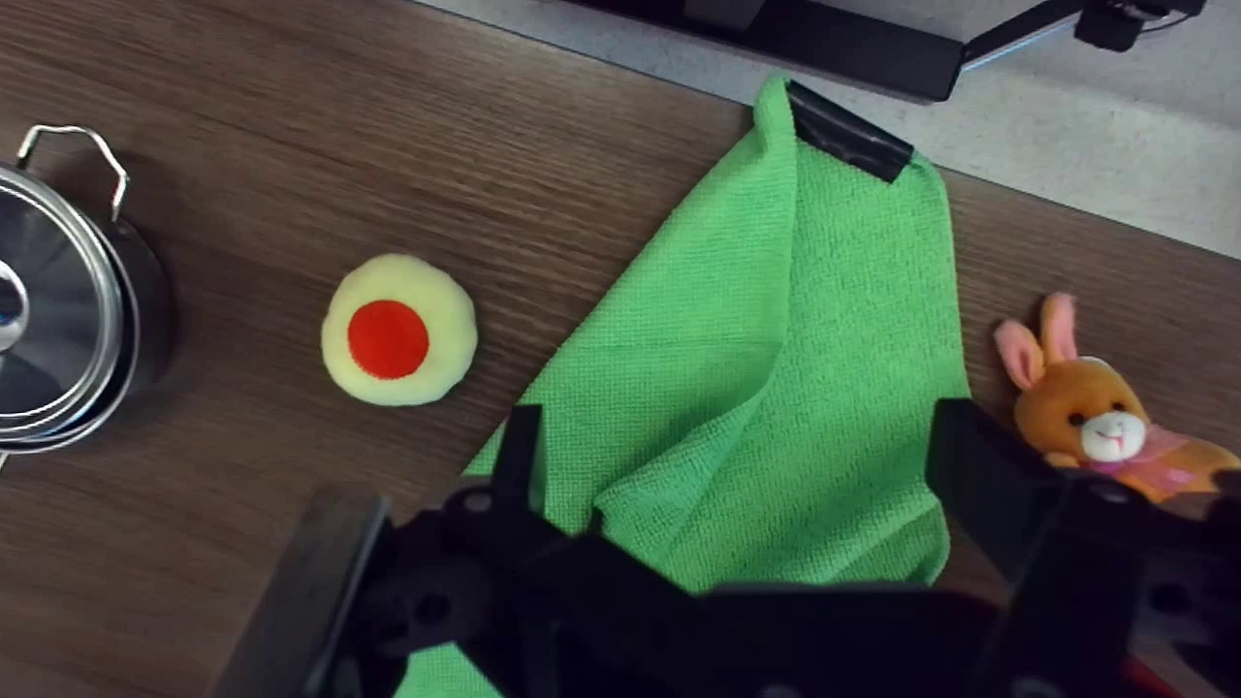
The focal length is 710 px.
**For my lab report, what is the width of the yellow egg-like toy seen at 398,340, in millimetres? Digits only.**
53

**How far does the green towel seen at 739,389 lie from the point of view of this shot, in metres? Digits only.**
0.269

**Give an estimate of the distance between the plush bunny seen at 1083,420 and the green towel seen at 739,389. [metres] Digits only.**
0.114

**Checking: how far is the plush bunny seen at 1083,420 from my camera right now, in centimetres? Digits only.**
23.8

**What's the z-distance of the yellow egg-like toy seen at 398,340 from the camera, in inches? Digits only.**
9.8

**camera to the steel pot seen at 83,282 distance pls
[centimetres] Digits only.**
25.1

